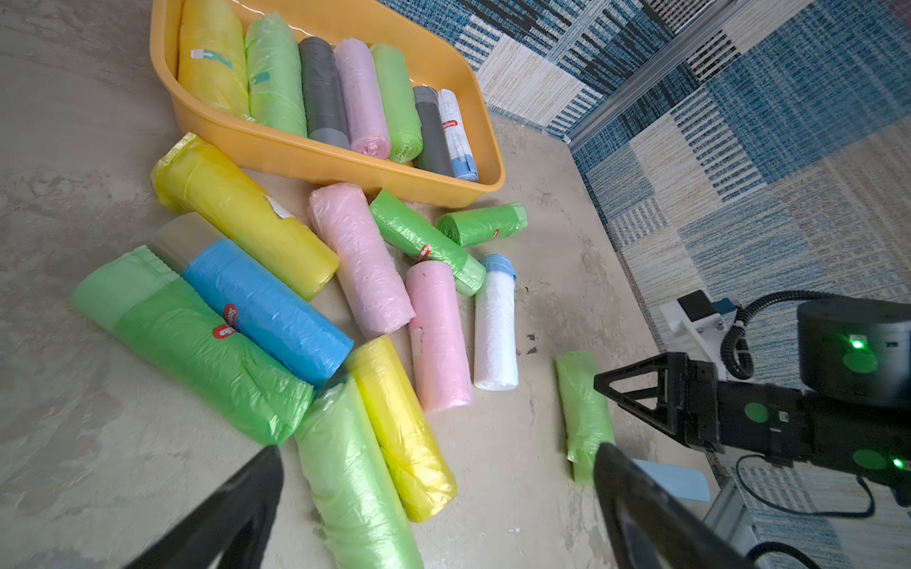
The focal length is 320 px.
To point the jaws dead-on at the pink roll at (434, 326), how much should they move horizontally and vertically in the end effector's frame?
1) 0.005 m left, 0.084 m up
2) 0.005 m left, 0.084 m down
2) 0.005 m left, 0.084 m down
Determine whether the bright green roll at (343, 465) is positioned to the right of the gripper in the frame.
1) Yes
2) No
2) No
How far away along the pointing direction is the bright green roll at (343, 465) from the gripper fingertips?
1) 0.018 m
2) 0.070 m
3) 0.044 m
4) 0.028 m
2) 0.070 m
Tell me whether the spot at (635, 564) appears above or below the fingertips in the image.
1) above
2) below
2) below
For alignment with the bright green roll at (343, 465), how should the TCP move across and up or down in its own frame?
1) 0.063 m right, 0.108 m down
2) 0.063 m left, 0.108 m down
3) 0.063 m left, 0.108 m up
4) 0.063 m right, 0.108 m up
2) 0.063 m left, 0.108 m down
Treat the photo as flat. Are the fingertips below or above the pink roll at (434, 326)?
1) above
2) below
2) below
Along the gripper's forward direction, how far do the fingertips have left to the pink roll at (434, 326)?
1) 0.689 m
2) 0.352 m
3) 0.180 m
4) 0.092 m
3) 0.180 m
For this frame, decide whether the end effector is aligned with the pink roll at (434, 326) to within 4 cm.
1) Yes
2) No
2) No
